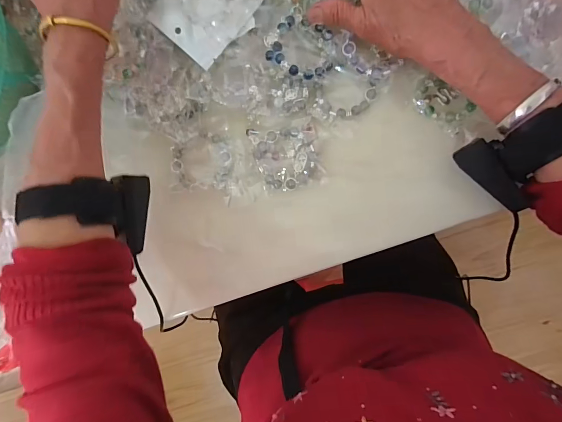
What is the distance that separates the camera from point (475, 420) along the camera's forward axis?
230 mm

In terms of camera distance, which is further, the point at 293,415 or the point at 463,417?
the point at 293,415

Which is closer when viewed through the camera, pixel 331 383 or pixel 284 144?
pixel 331 383

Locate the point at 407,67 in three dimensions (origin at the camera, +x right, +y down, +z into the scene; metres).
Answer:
(0.120, -0.136, 0.331)

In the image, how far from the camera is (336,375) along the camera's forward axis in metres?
0.31

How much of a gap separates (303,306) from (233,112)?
366 mm

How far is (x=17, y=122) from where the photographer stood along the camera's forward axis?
275 mm

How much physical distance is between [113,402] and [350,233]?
0.25 metres

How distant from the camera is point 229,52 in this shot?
337mm

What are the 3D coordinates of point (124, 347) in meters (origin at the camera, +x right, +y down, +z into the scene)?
(-0.105, 0.092, 0.235)

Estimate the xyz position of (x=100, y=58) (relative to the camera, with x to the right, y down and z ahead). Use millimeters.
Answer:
(-139, -117, 269)

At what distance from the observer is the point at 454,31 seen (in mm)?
283

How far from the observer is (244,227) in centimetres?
36.2

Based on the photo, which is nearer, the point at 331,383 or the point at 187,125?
the point at 331,383

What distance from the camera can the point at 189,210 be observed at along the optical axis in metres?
0.36

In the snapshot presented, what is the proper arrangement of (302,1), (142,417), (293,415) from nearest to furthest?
(142,417) → (293,415) → (302,1)

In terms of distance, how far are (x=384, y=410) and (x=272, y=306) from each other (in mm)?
301

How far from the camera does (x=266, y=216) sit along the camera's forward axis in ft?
1.19

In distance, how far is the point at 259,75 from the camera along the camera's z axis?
1.128ft

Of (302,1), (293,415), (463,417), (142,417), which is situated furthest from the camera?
(302,1)

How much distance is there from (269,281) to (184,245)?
3.76 inches

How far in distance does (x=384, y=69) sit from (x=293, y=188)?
14.2 cm

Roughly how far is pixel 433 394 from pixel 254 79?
1.028 ft
